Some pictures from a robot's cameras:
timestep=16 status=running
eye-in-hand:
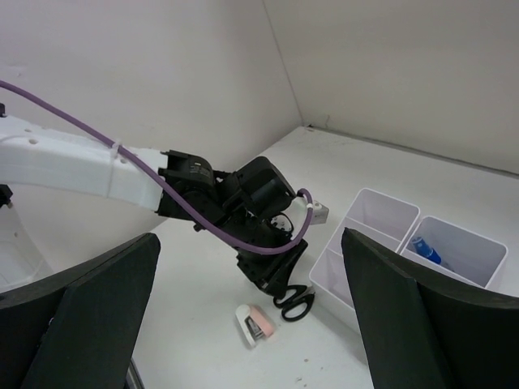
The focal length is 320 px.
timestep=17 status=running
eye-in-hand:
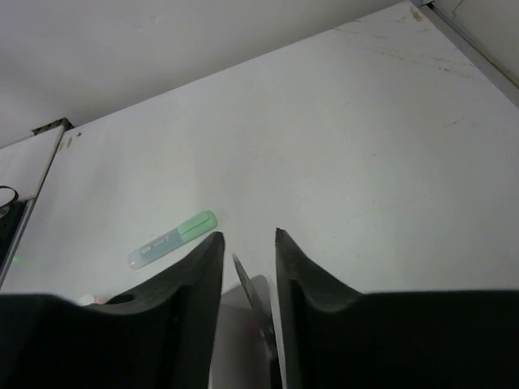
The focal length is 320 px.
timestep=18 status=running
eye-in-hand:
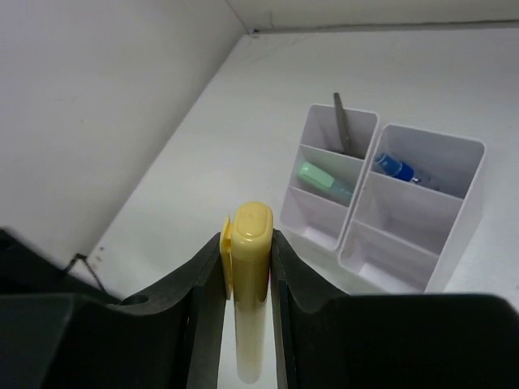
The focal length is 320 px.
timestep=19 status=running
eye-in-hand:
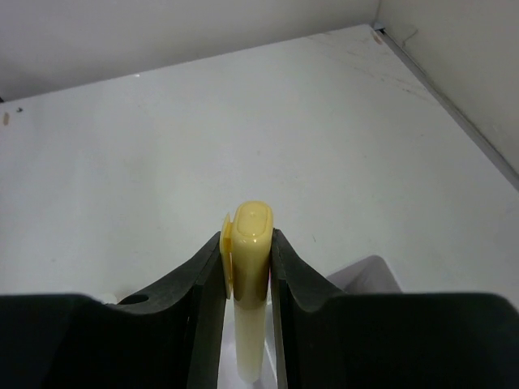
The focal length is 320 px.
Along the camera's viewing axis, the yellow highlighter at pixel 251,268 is 12.3 cm out.
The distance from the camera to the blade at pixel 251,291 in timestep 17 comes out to 32.0 cm.
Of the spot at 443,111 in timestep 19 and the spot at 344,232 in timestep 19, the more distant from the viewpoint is the spot at 443,111 in timestep 19.
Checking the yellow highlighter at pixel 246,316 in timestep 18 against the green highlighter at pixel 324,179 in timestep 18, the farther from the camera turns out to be the green highlighter.
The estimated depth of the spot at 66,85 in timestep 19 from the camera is 58.4 cm.
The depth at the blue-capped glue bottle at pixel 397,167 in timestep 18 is 32.3 cm.
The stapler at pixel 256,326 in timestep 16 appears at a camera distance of 49.0 cm.
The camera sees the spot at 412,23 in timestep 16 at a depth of 58.1 cm.
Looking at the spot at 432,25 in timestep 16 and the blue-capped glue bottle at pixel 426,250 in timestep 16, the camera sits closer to the blue-capped glue bottle at pixel 426,250 in timestep 16.
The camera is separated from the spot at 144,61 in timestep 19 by 59.0 cm.
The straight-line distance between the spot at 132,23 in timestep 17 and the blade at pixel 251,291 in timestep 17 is 50.6 cm.
